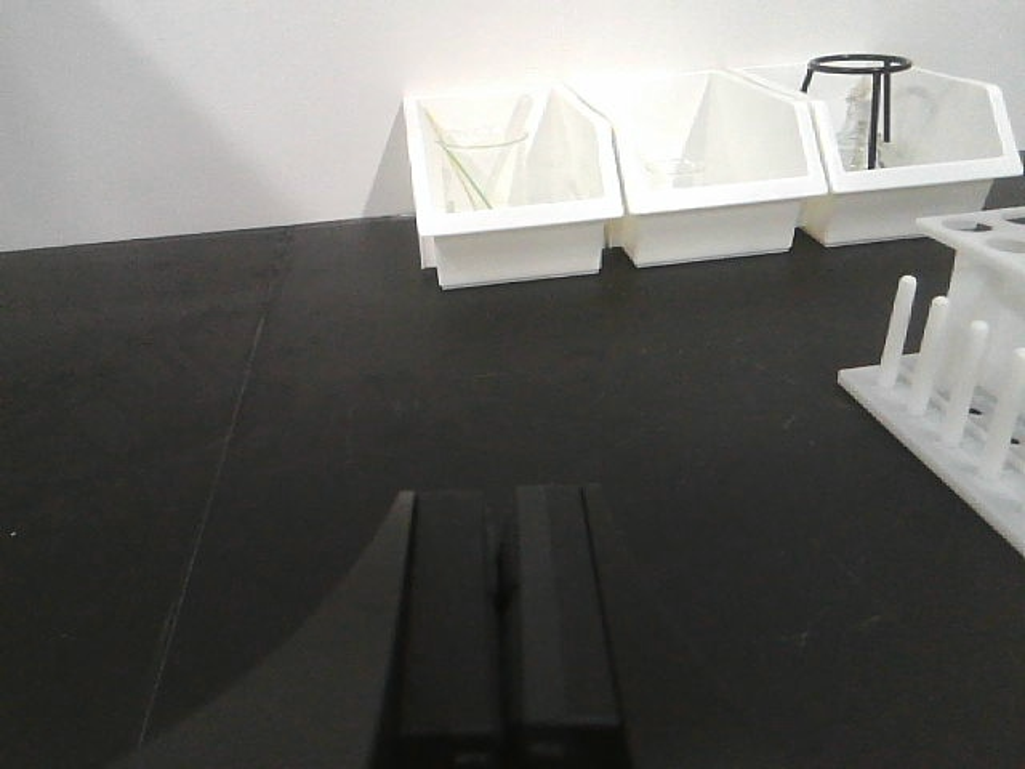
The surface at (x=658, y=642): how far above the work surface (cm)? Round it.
18
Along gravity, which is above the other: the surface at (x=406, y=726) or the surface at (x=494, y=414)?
surface at (x=406, y=726)
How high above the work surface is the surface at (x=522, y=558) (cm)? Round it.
18
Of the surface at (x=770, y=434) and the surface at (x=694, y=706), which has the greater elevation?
surface at (x=694, y=706)
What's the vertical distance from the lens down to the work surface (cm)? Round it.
25
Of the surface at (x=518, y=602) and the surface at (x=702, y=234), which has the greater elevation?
surface at (x=518, y=602)
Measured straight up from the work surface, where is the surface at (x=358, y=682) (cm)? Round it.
19
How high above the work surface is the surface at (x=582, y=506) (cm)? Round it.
18
